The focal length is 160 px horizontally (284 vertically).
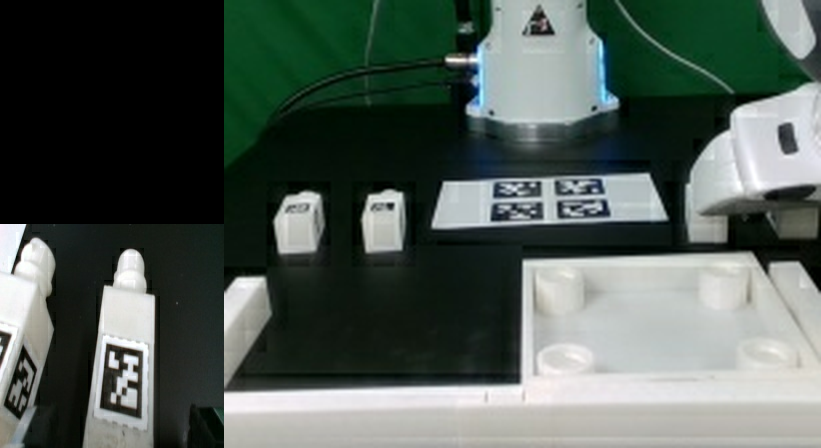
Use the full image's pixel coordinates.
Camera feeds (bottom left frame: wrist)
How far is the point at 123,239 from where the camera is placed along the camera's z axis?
0.497 ft

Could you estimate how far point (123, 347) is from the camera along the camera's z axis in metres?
0.08

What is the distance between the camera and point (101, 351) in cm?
8.3

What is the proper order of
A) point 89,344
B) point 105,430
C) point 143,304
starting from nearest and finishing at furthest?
point 105,430
point 143,304
point 89,344

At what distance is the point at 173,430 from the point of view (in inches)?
3.98

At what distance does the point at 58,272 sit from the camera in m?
0.14

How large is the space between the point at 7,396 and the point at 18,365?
1.1 centimetres

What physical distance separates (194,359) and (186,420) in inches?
1.07

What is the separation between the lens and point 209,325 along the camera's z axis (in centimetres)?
12.4

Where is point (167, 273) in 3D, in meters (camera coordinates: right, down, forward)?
(0.047, -0.030, 0.139)

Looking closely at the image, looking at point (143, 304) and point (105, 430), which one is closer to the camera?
point (105, 430)

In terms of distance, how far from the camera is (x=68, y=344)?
118mm

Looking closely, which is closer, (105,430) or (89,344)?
(105,430)

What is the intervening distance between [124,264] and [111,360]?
0.148 ft

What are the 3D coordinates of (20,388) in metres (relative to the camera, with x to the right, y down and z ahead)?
(-0.053, 0.017, 0.090)

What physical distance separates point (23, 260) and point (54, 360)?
0.04 m

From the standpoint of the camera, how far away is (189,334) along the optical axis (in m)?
0.12

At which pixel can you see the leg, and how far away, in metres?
(125, 354), 0.083 metres
